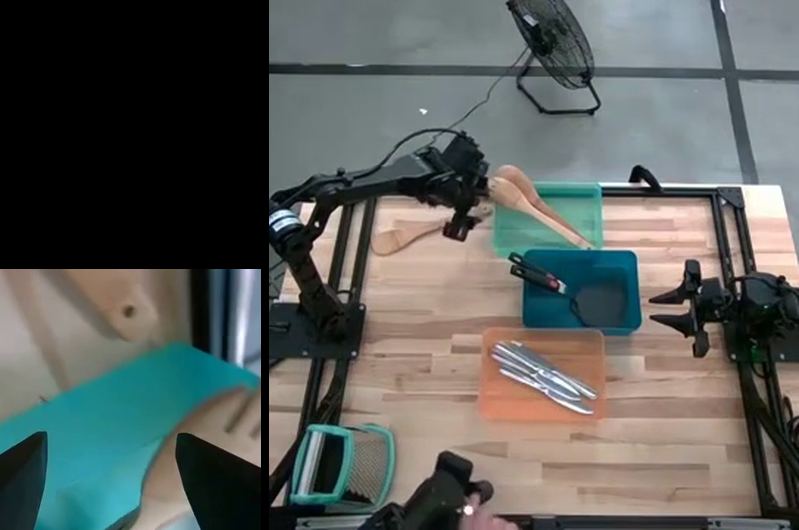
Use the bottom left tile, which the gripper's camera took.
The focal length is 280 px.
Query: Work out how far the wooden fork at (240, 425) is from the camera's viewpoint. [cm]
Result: It's 16.6 cm away.
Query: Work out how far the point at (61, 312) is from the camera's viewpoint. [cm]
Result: It's 14.7 cm away.
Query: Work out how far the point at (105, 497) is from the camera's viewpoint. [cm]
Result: It's 28.0 cm away.
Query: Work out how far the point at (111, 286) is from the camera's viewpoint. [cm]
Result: It's 14.6 cm away.
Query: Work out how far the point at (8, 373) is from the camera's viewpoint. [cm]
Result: It's 15.3 cm away.
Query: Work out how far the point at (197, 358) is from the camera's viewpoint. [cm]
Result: It's 19.0 cm away.
